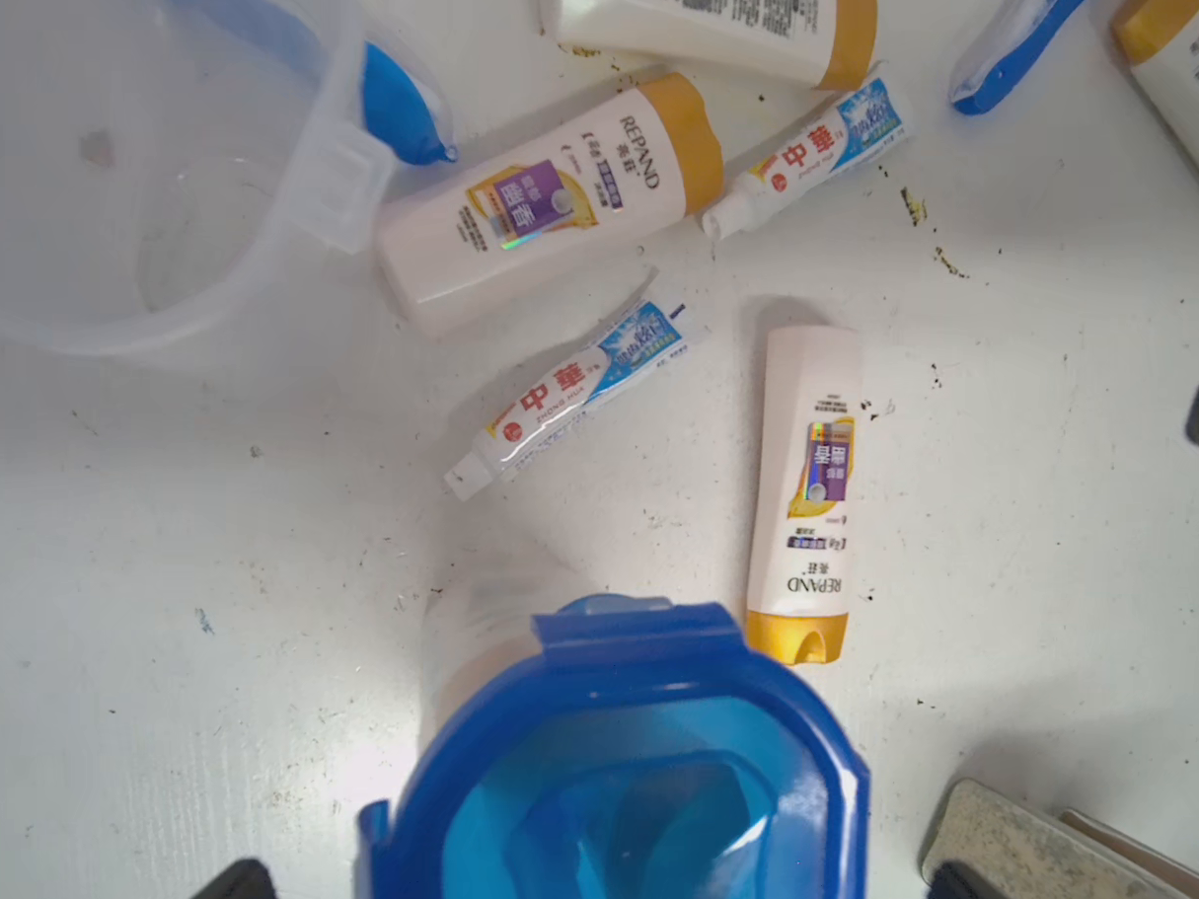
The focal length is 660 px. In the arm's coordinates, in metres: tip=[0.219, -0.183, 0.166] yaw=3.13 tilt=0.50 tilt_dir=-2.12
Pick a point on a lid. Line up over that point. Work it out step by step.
Lid: at (565, 790)
Where the gripper would land: (549, 837)
Gap right in the picture ≈ 0.003 m
Gap up in the picture ≈ 0.007 m
Picture right, in the arm's axes = (cos(yaw), sin(yaw)) = (cos(3.13), sin(3.13)) = (-1.000, 0.012)
Picture up, in the arm's axes = (-sin(yaw), cos(yaw)) = (-0.012, -1.000)
Move = gap right × picture right + gap up × picture up = 0.003 × (-1.000, 0.012) + 0.007 × (-0.012, -1.000) = (-0.003, -0.007) m
Target = tip + move = (0.219, -0.183) + (-0.003, -0.007) = (0.216, -0.190) m
Distance to move = √((-0.003)² + (-0.007)²) = 0.008 m
Lined up before moving (within 0.02 m)? 0.008 < 0.02, so yes
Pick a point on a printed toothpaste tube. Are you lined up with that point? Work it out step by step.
Printed toothpaste tube: at (644, 337)
Where the gripper would land: (549, 837)
Gap right in the picture ≈ 0.068 m
Gap up in the picture ≈ 0.102 m
Picture right, in the arm's axes = (cos(yaw), sin(yaw)) = (cos(3.13), sin(3.13)) = (-1.000, 0.012)
Picture up, in the arm's axes = (-sin(yaw), cos(yaw)) = (-0.012, -1.000)
Move = gap right × picture right + gap up × picture up = 0.068 × (-1.000, 0.012) + 0.102 × (-0.012, -1.000) = (-0.069, -0.101) m
Target = tip + move = (0.219, -0.183) + (-0.069, -0.101) = (0.150, -0.284) m
Distance to move = √((-0.069)² + (-0.101)²) = 0.122 m
Lined up (within 0.02 m)? 0.122 ≥ 0.02, so no
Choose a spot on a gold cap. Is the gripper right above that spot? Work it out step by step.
Gold cap: at (796, 638)
Where the gripper would land: (549, 837)
Gap right in the picture ≈ 0.129 m
Gap up in the picture ≈ -0.005 m, ignoring height (the point only appears above the landing spot because of the viewpoint)
Picture right, in the arm's axes = (cos(yaw), sin(yaw)) = (cos(3.13), sin(3.13)) = (-1.000, 0.012)
Picture up, in the arm's axes = (-sin(yaw), cos(yaw)) = (-0.012, -1.000)
Move = gap right × picture right + gap up × picture up = 0.129 × (-1.000, 0.012) + (-0.005) × (-0.012, -1.000) = (-0.129, 0.007) m
Target = tip + move = (0.219, -0.183) + (-0.129, 0.007) = (0.090, -0.176) m
Distance to move = √((-0.129)² + 0.007²) = 0.129 m
Lined up (within 0.02 m)? 0.129 ≥ 0.02, so no
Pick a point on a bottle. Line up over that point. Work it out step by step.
Bottle: at (770, 9)
Where the gripper would land: (549, 837)
Gap right in the picture ≈ 0.108 m
Gap up in the picture ≈ 0.206 m
Picture right, in the arm's axes = (cos(yaw), sin(yaw)) = (cos(3.13), sin(3.13)) = (-1.000, 0.012)
Picture up, in the arm's axes = (-sin(yaw), cos(yaw)) = (-0.012, -1.000)
Move = gap right × picture right + gap up × picture up = 0.108 × (-1.000, 0.012) + 0.206 × (-0.012, -1.000) = (-0.110, -0.205) m
Target = tip + move = (0.219, -0.183) + (-0.110, -0.205) = (0.109, -0.388) m
Distance to move = √((-0.110)² + (-0.205)²) = 0.233 m
Lined up before moving (within 0.02 m)? 0.233 ≥ 0.02, so no
